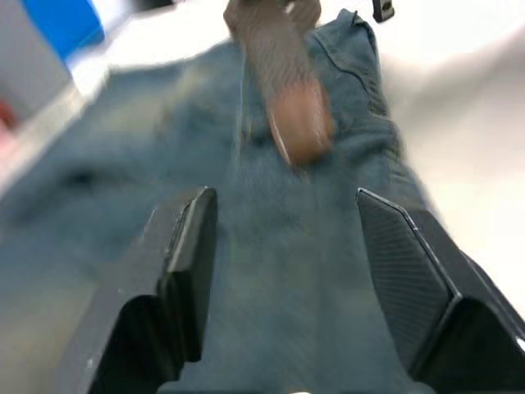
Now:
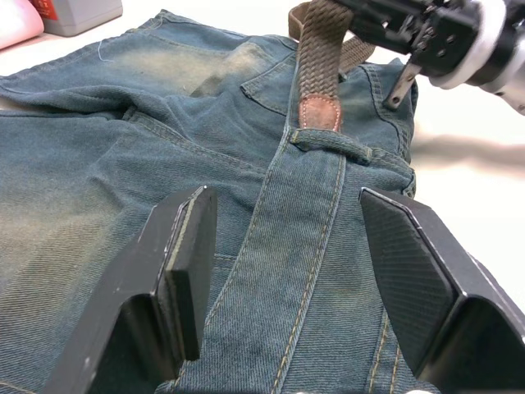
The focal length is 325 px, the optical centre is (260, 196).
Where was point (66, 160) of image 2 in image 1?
[52, 254]
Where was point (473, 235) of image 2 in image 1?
[484, 165]
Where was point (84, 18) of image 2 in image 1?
[43, 108]
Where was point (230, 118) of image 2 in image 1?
[192, 147]
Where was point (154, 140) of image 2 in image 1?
[125, 201]
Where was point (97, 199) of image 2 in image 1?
[85, 282]
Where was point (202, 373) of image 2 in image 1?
out of view
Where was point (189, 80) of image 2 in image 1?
[148, 125]
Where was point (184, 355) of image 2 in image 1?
on the gripper
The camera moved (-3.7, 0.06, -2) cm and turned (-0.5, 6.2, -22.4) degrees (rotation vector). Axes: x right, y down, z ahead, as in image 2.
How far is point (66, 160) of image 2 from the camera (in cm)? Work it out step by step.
Same point in image 1: (52, 254)
Lens distortion: small
With the camera's turn undone = (52, 254) rotated by (0.5, -6.2, 22.4) degrees = (-7, 158)
Parallax in x = -7 - 66 = -73 px
Pixels from centre = -7 - 260 = -267 px
Depth = (focal length * move right - pixels from centre * move ahead) / parallax = (325 * (-3.7) - (-267) * (-2)) / (-73) = (-1202.5 - 534) / (-73) = -1736.5 / (-73) = 23.8 cm
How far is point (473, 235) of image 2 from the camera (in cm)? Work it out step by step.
Same point in image 1: (484, 165)
Lens distortion: small
With the camera's turn undone = (484, 165) rotated by (0.5, -6.2, 22.4) degrees = (432, 240)
Parallax in x = 432 - 473 = -41 px
Pixels from centre = 432 - 260 = 172 px
Depth = (focal length * move right - pixels from centre * move ahead) / parallax = (325 * (-3.7) - 172 * (-2)) / (-41) = (-1202.5 - (-344)) / (-41) = -858.5 / (-41) = 20.9 cm
